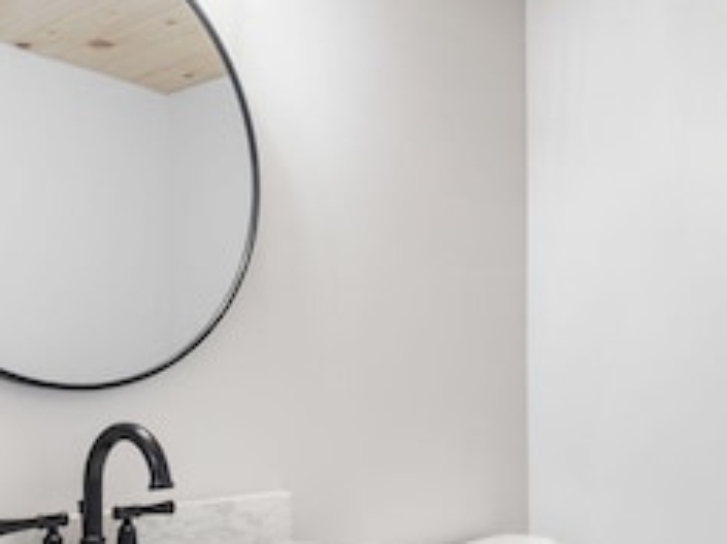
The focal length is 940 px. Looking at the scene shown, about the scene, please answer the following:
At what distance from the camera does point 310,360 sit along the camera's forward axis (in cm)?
170

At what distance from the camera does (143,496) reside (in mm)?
1387

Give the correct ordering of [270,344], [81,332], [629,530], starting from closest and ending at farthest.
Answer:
[81,332], [270,344], [629,530]

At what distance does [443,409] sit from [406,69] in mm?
702

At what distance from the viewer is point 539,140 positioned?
2.28m

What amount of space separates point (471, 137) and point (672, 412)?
0.75 m

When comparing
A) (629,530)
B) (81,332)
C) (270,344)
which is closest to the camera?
(81,332)

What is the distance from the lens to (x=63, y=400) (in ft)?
4.35

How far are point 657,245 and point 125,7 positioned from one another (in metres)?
1.19

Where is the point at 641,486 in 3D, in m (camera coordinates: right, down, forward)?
(0.62, 0.48, 2.01)

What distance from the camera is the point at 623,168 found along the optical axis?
2.12m

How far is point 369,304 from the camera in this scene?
1.83 meters

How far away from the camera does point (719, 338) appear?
1934mm

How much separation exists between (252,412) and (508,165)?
979 mm

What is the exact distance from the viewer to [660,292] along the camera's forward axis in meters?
2.03

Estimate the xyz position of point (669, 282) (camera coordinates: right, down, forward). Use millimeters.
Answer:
(666, 28, 2020)

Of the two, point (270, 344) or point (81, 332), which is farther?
point (270, 344)

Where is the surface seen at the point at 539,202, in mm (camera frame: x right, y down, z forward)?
(424, -158, 2260)

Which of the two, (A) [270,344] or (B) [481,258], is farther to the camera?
(B) [481,258]

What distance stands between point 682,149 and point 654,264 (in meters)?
0.25

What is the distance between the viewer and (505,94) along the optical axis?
7.39 feet

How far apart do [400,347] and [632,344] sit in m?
0.55

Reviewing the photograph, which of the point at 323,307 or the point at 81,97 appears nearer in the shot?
the point at 81,97
